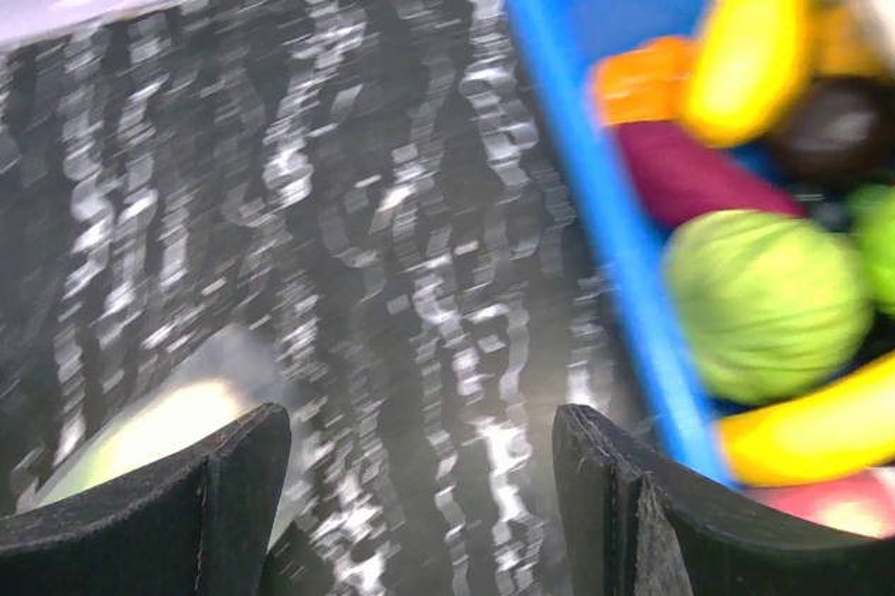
How far should the hand move laterally to line up with the yellow banana located at (887, 396)? Answer in centimetres. Round it. Reply in plain English.

19 cm right to line up with the yellow banana located at (887, 396).

how much further does the gripper need to advance to be level with the yellow banana located at (887, 396)
Answer in centimetres. Round it. Reply in plain English.

6 cm in the pointing direction.

